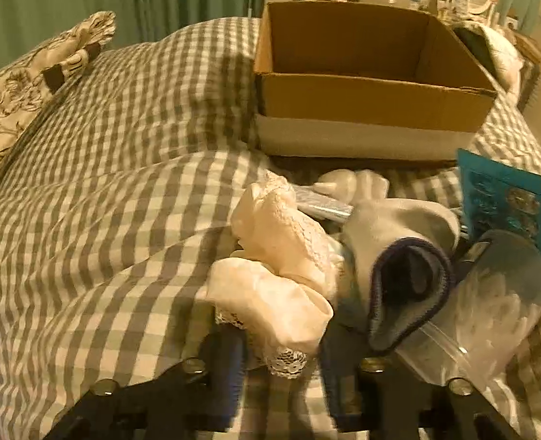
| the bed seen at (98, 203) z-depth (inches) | 8.4 |
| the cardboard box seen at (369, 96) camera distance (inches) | 8.0 |
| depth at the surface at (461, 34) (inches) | 34.2 |
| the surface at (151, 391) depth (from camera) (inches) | 2.6 |
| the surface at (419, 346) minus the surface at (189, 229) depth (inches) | -2.2 |
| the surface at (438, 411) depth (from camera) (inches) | 2.3 |
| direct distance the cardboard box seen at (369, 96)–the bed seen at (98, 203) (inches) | 9.0 |
